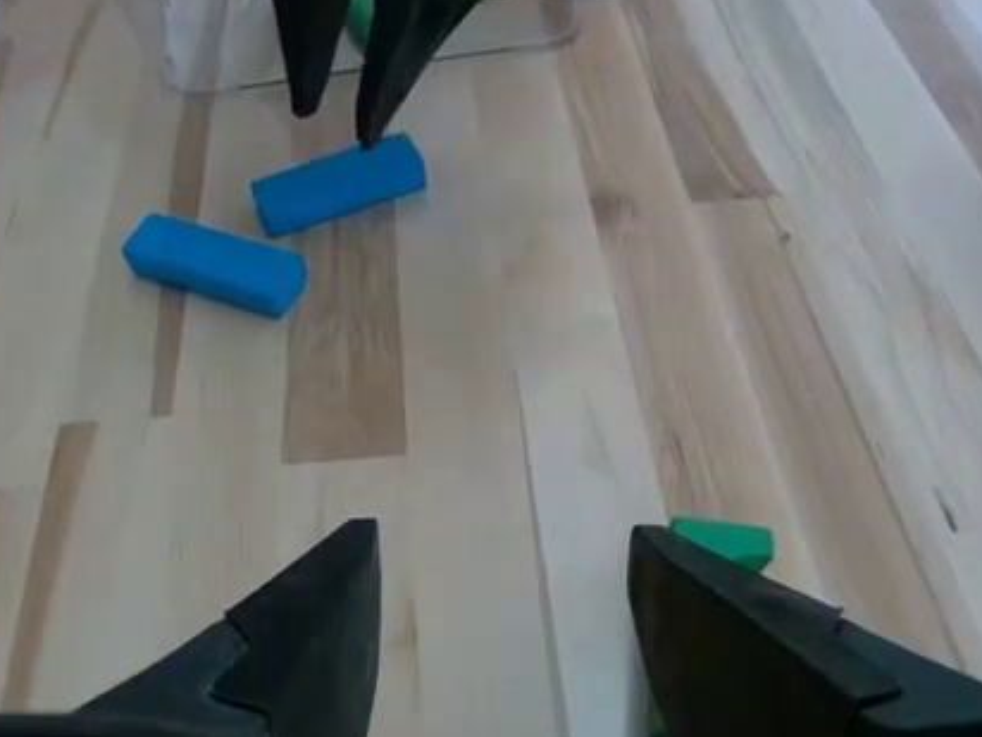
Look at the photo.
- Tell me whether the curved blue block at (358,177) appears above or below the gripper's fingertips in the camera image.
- Above
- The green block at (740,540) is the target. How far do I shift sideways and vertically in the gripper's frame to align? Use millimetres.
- Right 77 millimetres, down 57 millimetres
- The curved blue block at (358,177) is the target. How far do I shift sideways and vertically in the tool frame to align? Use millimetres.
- Left 47 millimetres, up 36 millimetres
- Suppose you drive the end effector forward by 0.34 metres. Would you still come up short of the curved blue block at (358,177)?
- No
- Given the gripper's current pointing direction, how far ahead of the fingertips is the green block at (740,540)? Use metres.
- 0.104 metres
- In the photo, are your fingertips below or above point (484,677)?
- Above
